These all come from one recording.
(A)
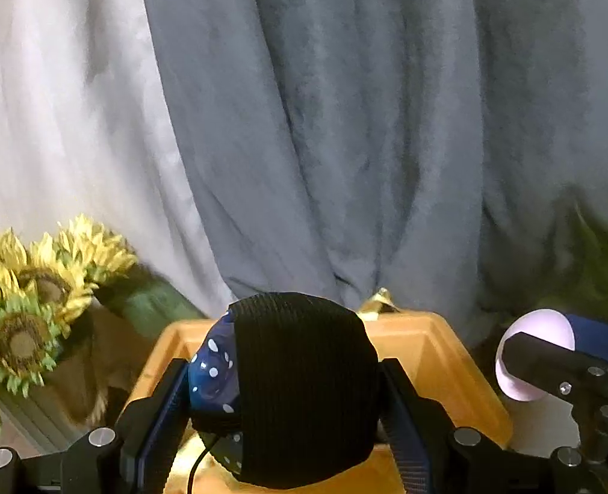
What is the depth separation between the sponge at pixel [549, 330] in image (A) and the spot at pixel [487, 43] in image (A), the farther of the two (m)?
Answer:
0.214
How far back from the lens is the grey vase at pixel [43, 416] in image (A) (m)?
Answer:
0.260
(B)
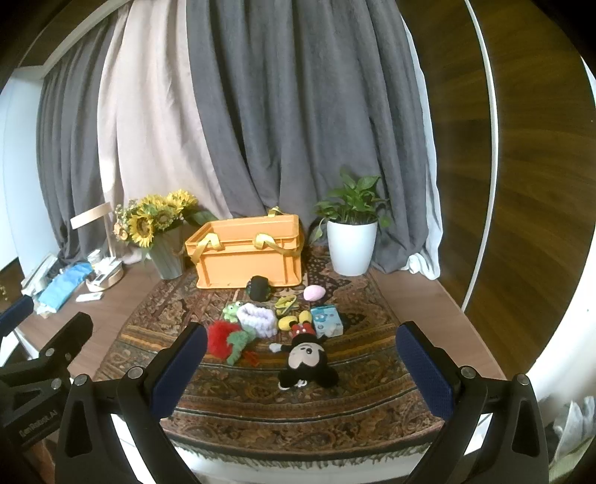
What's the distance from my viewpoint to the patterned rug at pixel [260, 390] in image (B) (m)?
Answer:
0.329
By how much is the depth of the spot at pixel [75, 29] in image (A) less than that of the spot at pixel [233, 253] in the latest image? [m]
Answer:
0.276
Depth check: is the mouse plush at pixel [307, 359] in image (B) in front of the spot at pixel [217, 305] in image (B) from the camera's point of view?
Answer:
Yep
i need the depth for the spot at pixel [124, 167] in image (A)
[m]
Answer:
0.355
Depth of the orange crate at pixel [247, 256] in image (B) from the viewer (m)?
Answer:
0.565
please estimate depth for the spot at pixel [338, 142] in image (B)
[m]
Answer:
0.587
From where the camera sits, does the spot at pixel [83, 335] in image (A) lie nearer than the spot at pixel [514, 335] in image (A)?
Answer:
Nope
